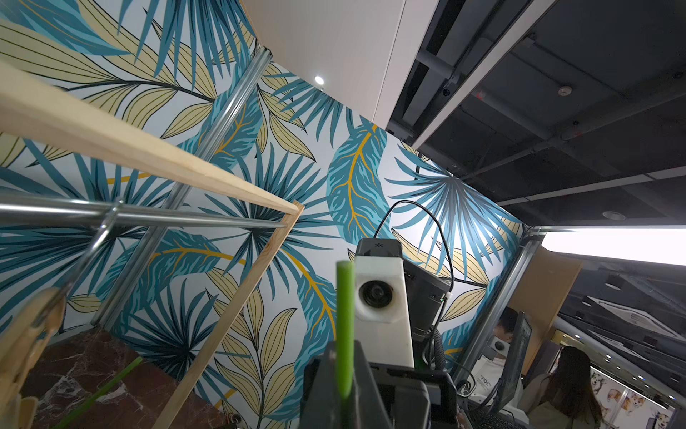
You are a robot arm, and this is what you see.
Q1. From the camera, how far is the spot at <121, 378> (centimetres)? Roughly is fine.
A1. Approx. 62cm

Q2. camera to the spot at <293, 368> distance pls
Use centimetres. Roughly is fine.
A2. Approx. 76cm

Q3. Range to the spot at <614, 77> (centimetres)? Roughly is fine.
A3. Approx. 201cm

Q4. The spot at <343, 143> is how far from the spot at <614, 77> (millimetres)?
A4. Approx. 2737mm

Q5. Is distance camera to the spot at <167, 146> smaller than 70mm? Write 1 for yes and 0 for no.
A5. 0

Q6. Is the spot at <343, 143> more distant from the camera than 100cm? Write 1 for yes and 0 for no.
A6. 0

